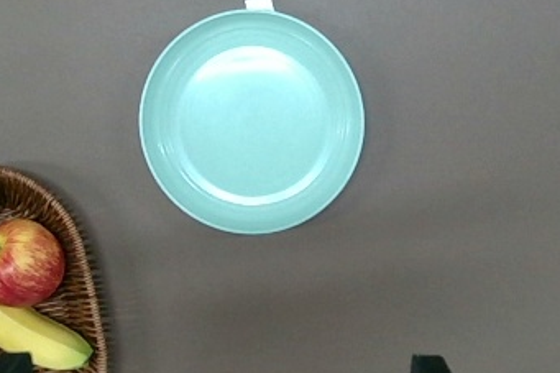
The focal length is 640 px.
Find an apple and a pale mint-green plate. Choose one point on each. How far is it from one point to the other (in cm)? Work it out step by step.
Apple: pixel (17, 267), depth ≈ 53.0 cm
Pale mint-green plate: pixel (250, 110), depth ≈ 57.7 cm
Offset in the image plane ≈ 23.4 cm
Depth offset = 57.7 - 53.0 = 4.7 cm
Total distance = √(offset in the image plane² + depth offset²) = √(23.4² + 4.7²) = 23.9 cm
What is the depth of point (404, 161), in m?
0.579
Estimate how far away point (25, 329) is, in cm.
55.6
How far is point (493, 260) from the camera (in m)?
0.580
